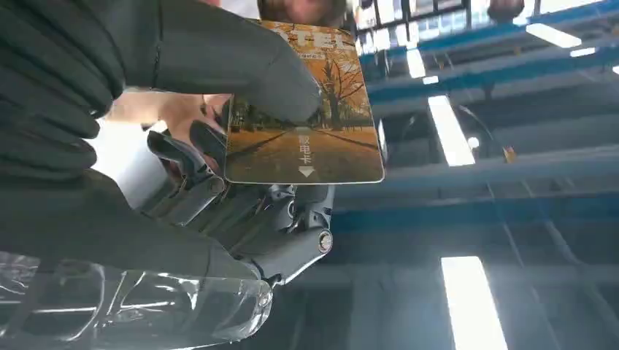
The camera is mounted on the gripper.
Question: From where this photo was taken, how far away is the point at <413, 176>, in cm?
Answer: 231.2 cm

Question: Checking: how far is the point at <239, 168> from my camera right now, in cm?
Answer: 10.6 cm

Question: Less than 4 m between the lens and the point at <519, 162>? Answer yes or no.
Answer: yes

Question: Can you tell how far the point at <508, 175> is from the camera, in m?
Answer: 2.132 m

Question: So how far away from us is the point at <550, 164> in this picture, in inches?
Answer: 78.9 in

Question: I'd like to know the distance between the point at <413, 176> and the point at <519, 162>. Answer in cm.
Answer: 67.8 cm

